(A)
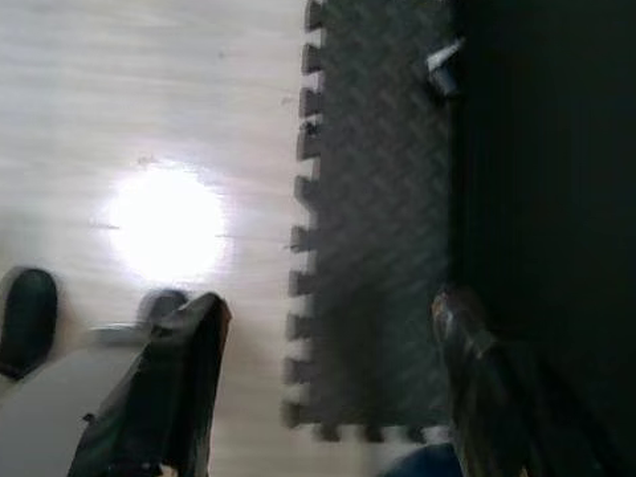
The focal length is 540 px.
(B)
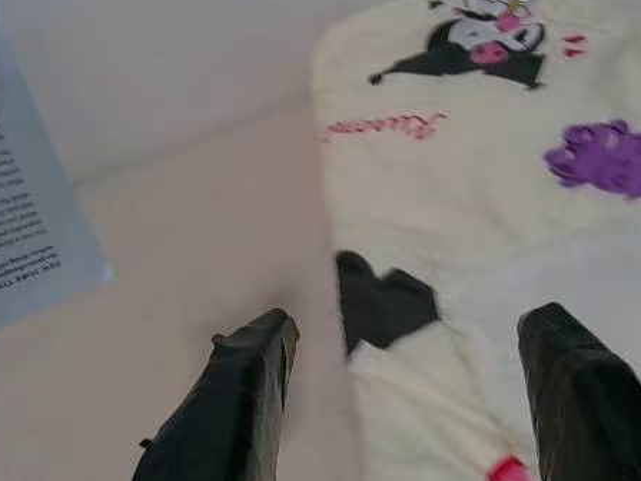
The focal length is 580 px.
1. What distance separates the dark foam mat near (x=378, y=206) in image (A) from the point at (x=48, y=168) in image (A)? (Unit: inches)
15.8
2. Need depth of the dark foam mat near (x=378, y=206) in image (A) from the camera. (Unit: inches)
26.1
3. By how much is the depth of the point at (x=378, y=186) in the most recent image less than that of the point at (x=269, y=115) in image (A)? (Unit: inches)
3.7
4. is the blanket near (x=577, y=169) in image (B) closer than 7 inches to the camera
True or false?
False
